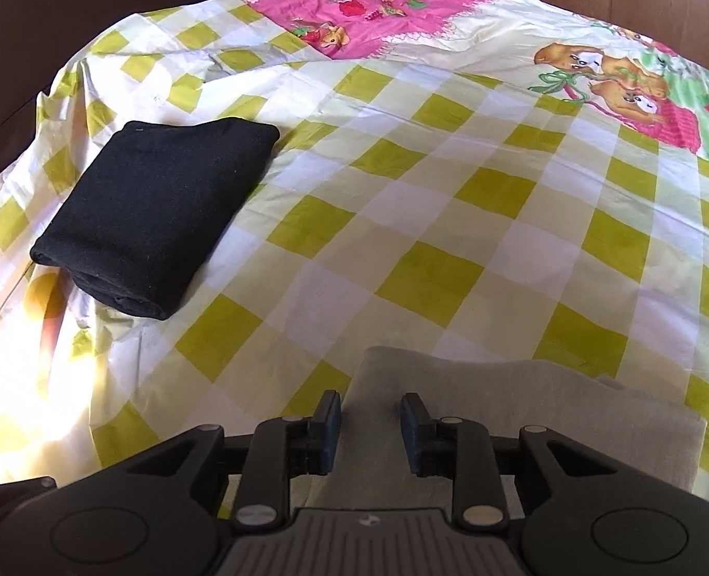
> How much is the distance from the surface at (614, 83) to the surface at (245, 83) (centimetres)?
56.4 cm
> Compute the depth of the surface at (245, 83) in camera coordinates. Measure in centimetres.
44.6 cm
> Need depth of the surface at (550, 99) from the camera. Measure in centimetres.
41.4 cm
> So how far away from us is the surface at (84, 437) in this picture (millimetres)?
225 mm
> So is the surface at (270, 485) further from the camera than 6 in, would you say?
no
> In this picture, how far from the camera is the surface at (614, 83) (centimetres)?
45.3 cm
